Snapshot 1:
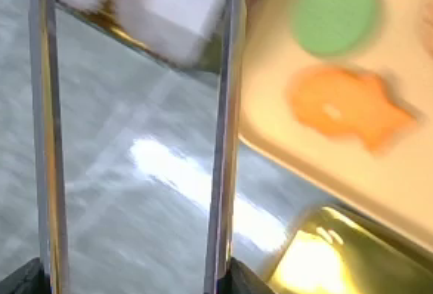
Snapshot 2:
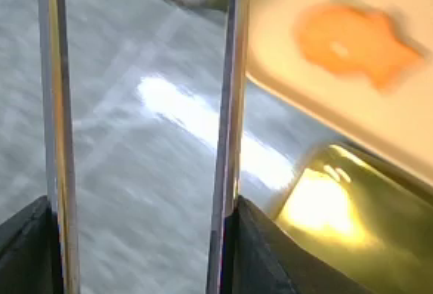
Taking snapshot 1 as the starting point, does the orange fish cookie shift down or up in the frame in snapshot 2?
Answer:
Up
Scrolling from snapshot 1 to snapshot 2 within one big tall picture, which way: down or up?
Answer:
Down
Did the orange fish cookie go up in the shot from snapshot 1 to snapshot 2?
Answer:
Yes
